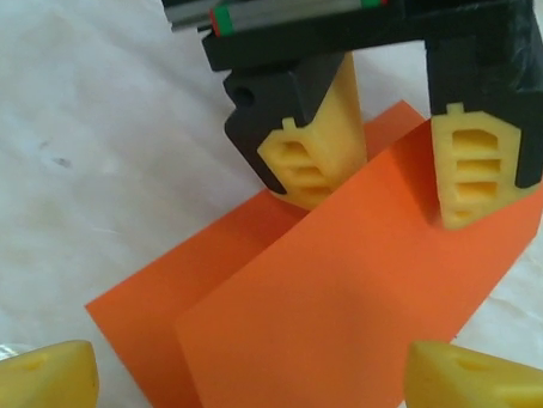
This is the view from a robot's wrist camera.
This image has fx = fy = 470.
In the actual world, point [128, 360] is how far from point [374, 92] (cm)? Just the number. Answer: 17.8
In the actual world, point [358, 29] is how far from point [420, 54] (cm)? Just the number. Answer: 19.7
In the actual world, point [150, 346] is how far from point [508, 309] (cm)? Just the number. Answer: 16.0
